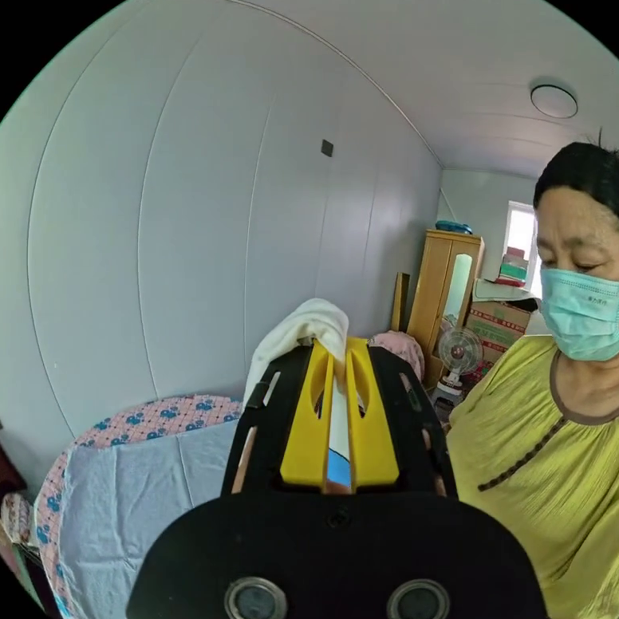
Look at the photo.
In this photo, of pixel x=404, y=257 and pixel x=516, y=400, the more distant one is pixel x=404, y=257.
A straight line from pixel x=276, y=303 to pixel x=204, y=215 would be 0.74 m long.
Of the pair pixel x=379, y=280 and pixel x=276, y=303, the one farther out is pixel x=379, y=280.
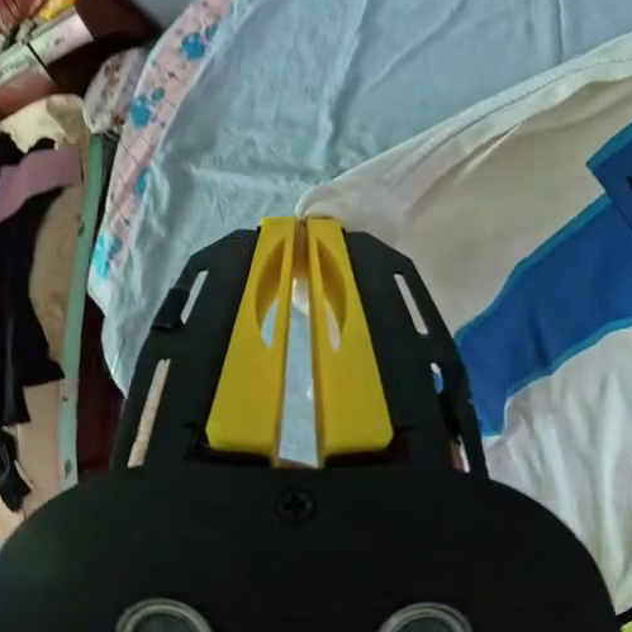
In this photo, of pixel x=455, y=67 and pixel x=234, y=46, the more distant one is pixel x=234, y=46.
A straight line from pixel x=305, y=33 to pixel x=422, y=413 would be 0.64 m long.
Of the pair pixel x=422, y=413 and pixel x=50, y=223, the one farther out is pixel x=50, y=223.
